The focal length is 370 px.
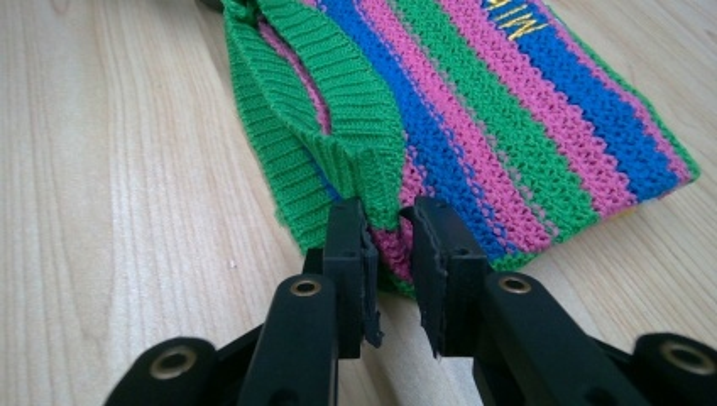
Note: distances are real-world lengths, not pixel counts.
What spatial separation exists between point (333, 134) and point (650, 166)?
0.09 m

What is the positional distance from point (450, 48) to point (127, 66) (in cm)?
12.8

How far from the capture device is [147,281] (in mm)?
108

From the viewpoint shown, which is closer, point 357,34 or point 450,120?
point 450,120

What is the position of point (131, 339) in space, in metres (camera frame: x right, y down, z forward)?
(-0.063, 0.038, 0.101)

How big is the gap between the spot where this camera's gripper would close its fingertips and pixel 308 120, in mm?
40

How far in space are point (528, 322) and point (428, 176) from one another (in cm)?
5.4

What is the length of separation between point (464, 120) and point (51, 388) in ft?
0.45

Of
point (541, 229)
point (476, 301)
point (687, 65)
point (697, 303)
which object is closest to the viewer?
point (476, 301)

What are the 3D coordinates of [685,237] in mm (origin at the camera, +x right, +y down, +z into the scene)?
(118, 13, 131)

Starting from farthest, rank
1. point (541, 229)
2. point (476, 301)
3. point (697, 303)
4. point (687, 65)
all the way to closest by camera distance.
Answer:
point (687, 65)
point (697, 303)
point (541, 229)
point (476, 301)

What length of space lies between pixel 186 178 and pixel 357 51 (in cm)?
7.6

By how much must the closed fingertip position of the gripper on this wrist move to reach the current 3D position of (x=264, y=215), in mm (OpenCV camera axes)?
(-39, -2, 6)

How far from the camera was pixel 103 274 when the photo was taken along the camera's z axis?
10.8 centimetres

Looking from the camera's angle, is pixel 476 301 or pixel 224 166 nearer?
pixel 476 301

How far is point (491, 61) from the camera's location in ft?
0.43

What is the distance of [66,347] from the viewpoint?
0.323 feet

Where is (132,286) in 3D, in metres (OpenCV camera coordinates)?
(-0.066, 0.025, 0.107)

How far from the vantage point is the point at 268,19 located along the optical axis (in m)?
0.14

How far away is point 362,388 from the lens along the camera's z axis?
100 mm

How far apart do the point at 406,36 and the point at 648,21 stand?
146 millimetres

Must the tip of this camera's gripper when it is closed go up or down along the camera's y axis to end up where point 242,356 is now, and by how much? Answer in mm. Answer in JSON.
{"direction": "down", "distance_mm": 19}

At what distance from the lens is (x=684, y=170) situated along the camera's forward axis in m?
0.10

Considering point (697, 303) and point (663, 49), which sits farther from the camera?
point (663, 49)

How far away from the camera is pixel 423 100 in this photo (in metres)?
0.12

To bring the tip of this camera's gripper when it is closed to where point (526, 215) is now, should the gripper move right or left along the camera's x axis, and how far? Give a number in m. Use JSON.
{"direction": "right", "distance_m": 0.036}

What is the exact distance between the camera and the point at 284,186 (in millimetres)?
106
